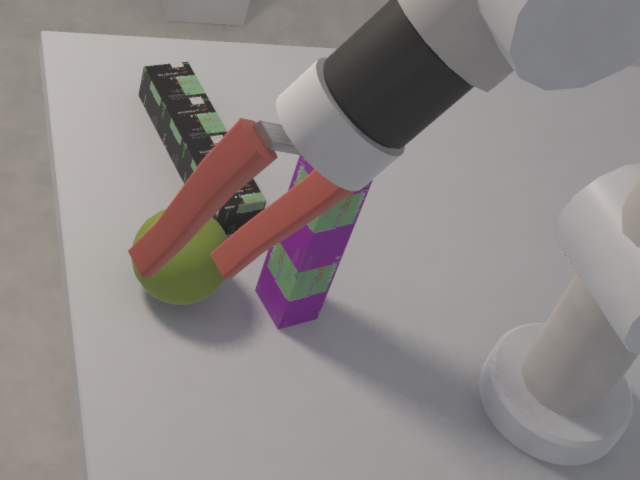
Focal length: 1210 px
How far back from the lens is the box seen at (192, 133)?
113.4 cm
What is the depth value of the surface at (274, 275)?
103.6 cm
Which is the more faraway one, the surface at (602, 403) or the surface at (295, 27)?
the surface at (295, 27)
